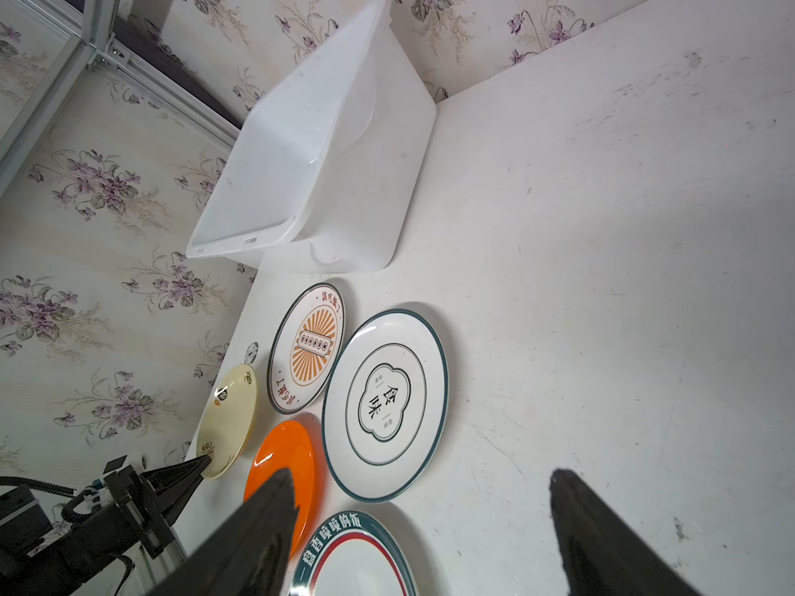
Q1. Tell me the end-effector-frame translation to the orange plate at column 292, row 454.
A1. 15.7 cm to the left, 27.1 cm down, 23.2 cm forward.

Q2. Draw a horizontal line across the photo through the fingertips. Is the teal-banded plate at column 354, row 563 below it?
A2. Yes.

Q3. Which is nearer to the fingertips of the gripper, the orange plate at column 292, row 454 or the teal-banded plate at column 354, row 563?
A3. The teal-banded plate.

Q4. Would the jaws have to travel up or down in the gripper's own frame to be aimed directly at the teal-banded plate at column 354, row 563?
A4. Down.

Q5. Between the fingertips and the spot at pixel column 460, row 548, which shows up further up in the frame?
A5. The fingertips.

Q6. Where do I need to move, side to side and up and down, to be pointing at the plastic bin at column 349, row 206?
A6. 7.2 cm to the left, 0.4 cm up.

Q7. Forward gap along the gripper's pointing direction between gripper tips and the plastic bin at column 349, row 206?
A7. 31.0 cm.

